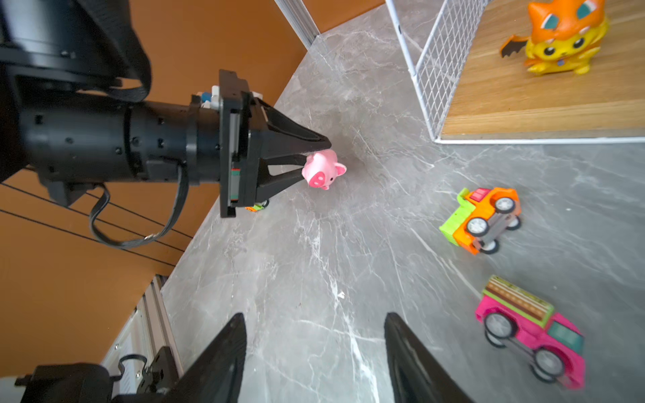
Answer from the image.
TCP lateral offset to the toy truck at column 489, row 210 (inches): right 4.8
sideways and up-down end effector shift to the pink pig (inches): right 0.3, up 0.6
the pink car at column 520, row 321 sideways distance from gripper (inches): right 4.6
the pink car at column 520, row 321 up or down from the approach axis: down
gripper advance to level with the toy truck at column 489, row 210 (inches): 2.8
